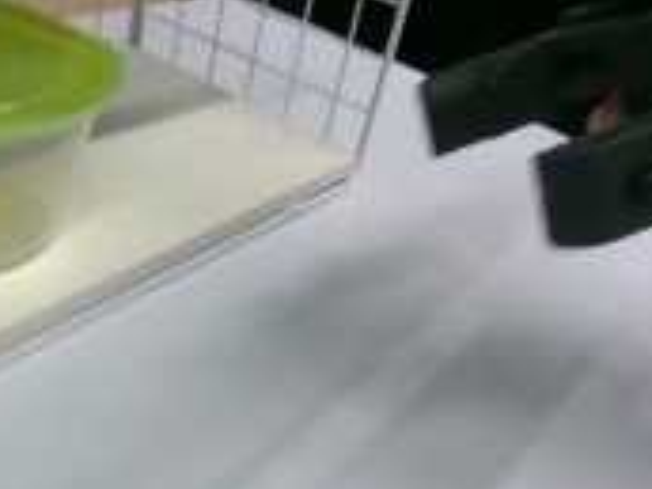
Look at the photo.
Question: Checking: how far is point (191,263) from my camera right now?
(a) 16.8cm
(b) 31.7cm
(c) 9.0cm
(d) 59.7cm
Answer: b

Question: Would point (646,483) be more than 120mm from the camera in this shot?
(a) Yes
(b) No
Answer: a

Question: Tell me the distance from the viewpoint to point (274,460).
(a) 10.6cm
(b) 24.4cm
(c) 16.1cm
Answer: b

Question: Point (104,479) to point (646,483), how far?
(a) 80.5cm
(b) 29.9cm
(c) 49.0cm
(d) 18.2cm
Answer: d

